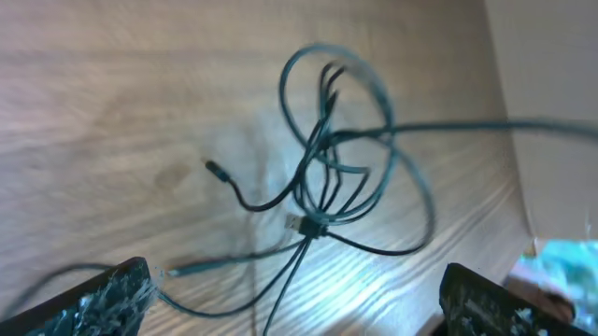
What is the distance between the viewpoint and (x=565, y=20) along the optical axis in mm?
584

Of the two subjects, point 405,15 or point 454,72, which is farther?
point 454,72

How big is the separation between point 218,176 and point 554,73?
723mm

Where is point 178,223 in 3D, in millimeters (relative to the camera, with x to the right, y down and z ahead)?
(-93, 42, 232)

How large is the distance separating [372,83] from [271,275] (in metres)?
0.270

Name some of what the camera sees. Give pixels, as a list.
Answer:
- looped cables (326, 177)

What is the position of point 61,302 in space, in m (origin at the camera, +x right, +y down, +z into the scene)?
(-0.051, 0.028, 0.063)

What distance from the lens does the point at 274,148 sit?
0.959 feet

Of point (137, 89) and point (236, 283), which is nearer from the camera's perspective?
point (137, 89)

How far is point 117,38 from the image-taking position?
218 mm

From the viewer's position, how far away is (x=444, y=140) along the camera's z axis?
1.639 ft

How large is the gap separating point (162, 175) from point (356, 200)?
21.6 cm

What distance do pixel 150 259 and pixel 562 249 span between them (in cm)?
243.6

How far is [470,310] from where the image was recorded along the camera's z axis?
80 mm

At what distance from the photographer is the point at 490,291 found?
0.074 meters

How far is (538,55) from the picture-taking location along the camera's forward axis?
627mm

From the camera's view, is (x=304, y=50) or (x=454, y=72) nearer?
(x=304, y=50)

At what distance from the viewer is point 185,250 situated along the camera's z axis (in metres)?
0.233
